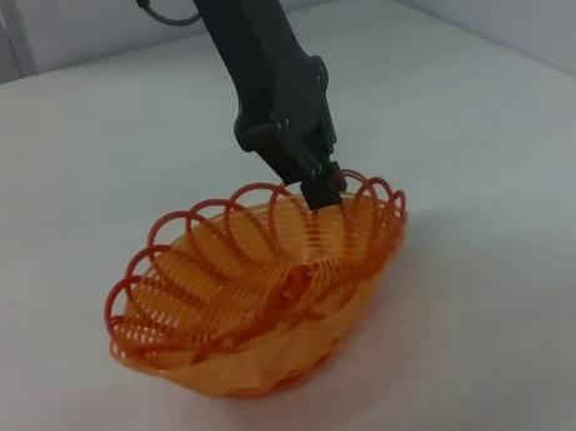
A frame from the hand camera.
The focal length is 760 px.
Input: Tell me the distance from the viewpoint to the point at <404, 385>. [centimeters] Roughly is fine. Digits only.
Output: 35
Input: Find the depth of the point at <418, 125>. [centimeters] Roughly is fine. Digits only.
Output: 59
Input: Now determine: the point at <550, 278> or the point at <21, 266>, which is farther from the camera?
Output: point at <21, 266>
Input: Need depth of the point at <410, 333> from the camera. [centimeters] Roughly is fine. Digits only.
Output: 38
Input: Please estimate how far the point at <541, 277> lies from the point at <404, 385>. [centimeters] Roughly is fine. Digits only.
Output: 11
